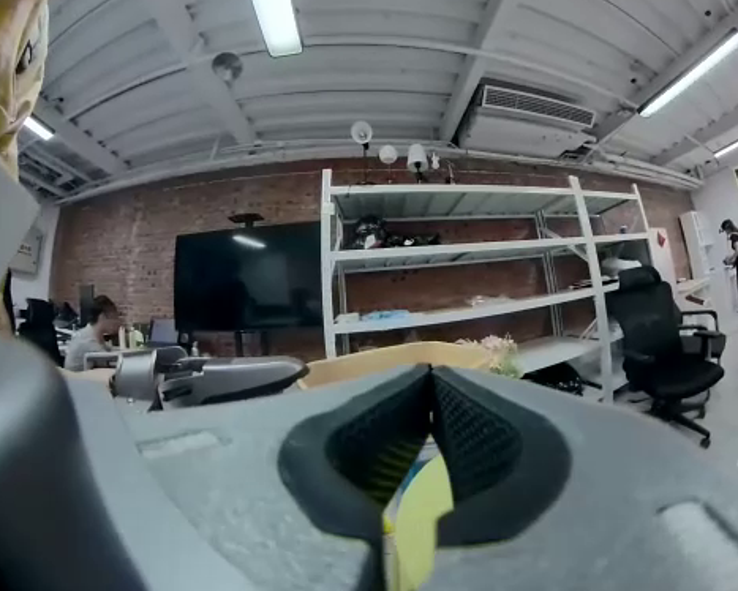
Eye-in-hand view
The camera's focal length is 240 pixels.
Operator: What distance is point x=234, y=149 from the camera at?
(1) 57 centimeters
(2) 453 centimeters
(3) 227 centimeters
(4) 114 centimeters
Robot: (3)
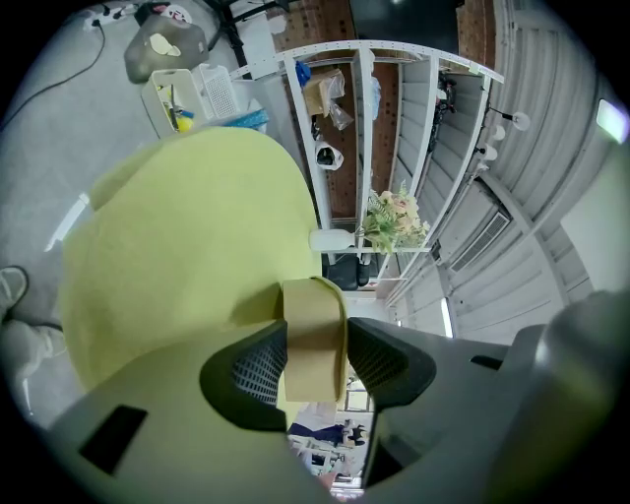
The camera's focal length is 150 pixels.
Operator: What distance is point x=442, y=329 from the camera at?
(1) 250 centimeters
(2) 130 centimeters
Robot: (1)
